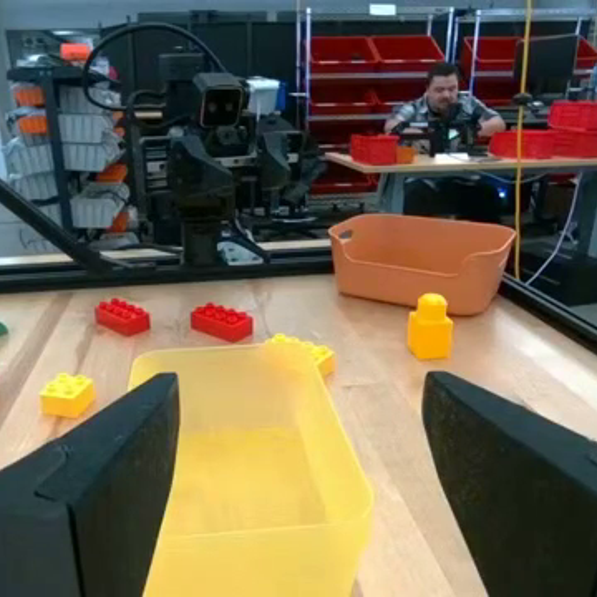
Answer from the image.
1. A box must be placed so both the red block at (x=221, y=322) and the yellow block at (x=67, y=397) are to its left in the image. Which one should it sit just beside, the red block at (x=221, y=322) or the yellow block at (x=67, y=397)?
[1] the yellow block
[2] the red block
2
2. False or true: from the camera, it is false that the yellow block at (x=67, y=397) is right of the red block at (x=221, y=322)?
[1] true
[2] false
1
